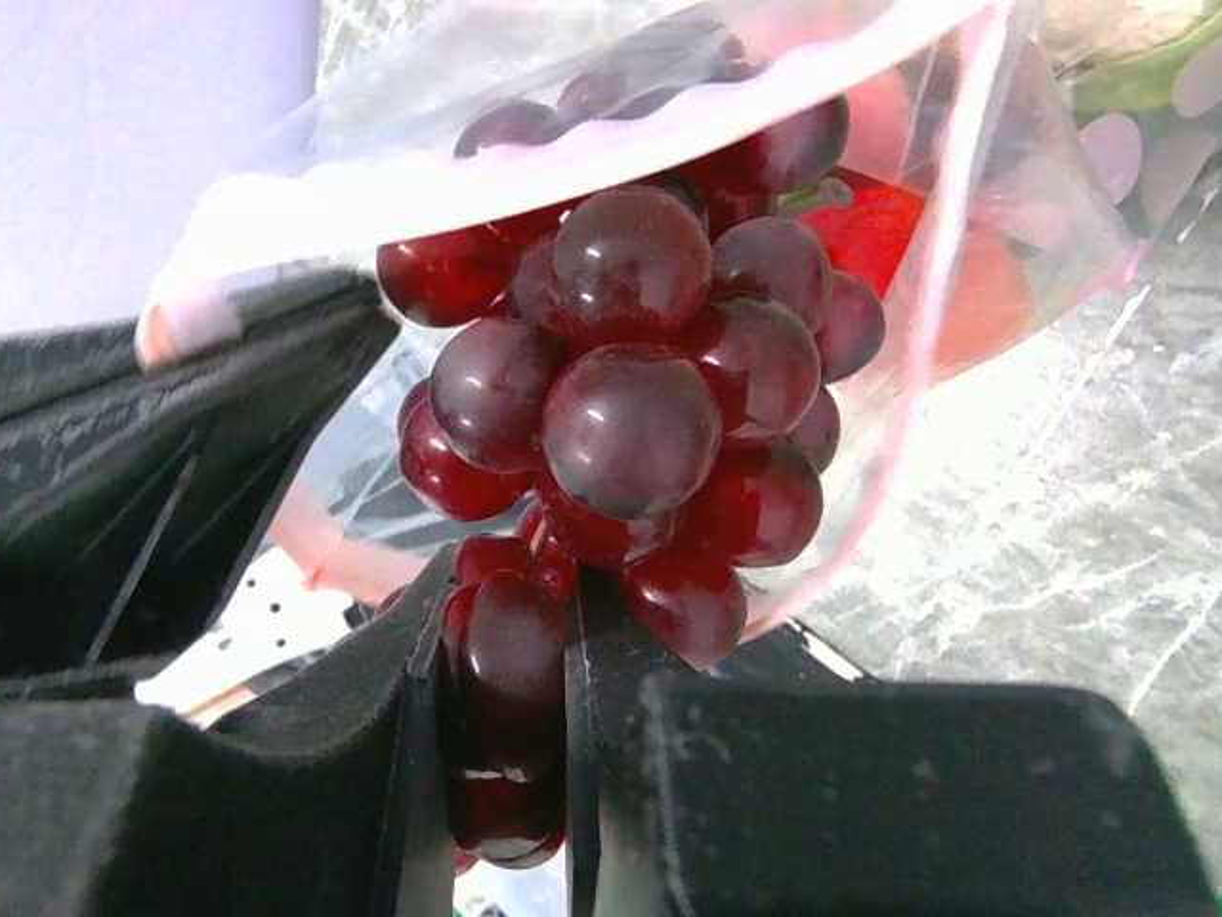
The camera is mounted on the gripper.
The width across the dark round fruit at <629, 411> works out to 22 millimeters.
